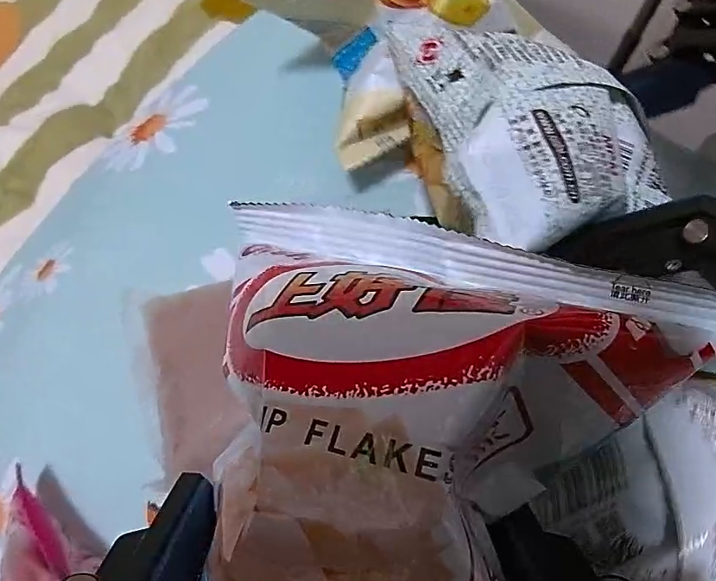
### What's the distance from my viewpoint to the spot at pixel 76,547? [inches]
6.1 inches

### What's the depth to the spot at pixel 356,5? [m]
0.185 meters

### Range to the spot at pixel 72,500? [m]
0.171 meters

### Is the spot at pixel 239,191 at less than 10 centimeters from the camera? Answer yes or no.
no

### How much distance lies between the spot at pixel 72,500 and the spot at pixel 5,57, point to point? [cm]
64.5 centimeters

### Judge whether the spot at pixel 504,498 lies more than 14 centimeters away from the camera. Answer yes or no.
no

